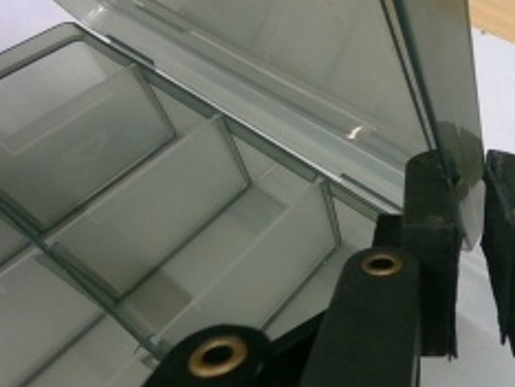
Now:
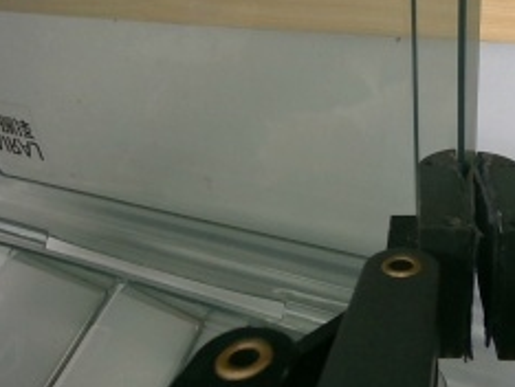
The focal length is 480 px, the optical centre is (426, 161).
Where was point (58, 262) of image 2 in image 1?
[163, 86]
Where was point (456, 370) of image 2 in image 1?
hidden
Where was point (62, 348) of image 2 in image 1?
[127, 161]
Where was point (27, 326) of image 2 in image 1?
[115, 128]
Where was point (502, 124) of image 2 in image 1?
out of view
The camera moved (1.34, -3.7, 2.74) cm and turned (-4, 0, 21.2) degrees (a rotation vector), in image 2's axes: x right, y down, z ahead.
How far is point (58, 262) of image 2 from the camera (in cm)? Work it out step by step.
Same point in image 1: (163, 86)
Lens distortion: small
Corrected for the turn = (163, 86) rotated by (4, 0, -21.2) degrees = (146, 154)
Parallax in y = 154 - 262 = -108 px
Pixels from centre = 154 - 161 = -7 px
Depth = (focal length × move down - pixels from centre × move ahead) / parallax = (480 × (-3.7) - (-7) × 2.74) / (-108) = (-1776 - (-19.18)) / (-108) = -1756.82 / (-108) = 16.3 cm
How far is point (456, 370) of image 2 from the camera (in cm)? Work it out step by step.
Same point in image 1: hidden, so can't triangulate
Depth ≈ 14.5 cm
